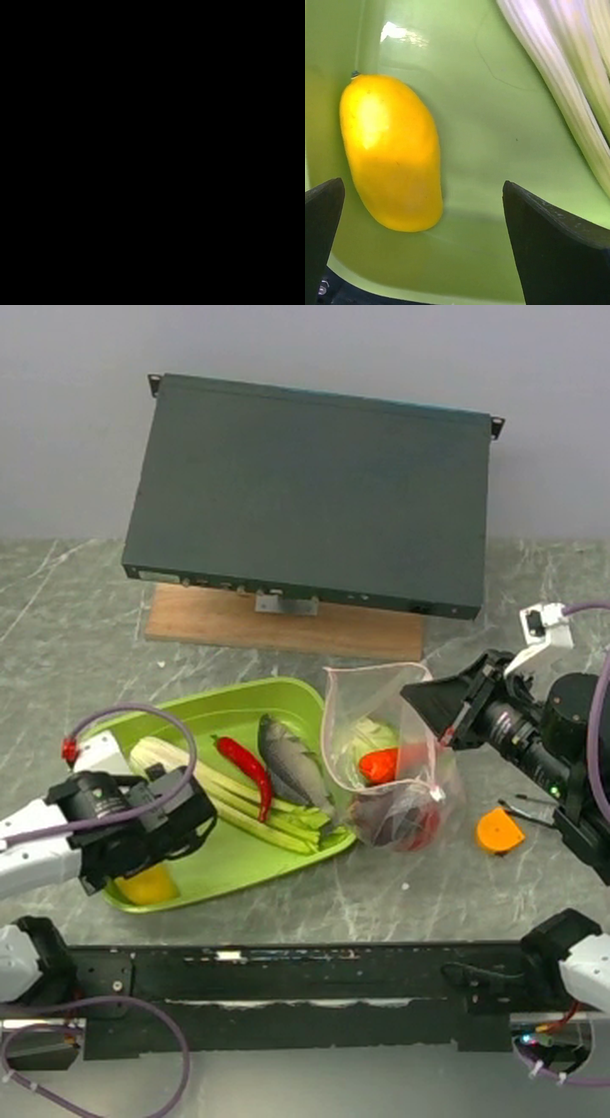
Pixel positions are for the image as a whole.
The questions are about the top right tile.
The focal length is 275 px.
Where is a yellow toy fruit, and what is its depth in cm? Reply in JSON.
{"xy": [390, 153], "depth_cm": 16.6}
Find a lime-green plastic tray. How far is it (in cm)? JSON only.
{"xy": [483, 114], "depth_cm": 21.9}
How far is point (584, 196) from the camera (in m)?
0.241
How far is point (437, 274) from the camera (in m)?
0.185
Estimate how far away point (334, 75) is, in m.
0.162
